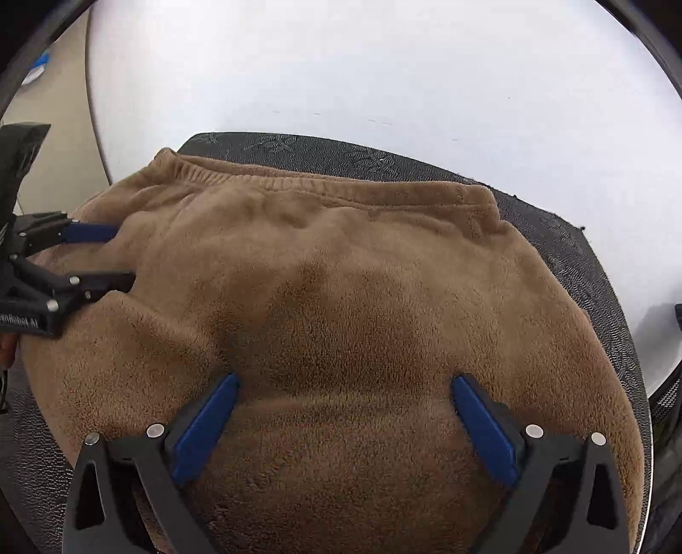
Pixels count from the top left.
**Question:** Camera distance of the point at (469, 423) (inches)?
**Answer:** It's roughly 3.5 in from the lens.

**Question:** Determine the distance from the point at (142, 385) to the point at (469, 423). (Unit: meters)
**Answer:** I get 0.144 m.

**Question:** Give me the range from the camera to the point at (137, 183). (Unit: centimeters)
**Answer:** It's roughly 24.3 cm from the lens.

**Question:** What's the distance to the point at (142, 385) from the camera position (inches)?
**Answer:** 3.4 in.

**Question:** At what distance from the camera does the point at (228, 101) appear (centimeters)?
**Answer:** Roughly 40.0 cm from the viewpoint.

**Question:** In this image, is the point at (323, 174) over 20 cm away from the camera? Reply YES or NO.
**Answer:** YES

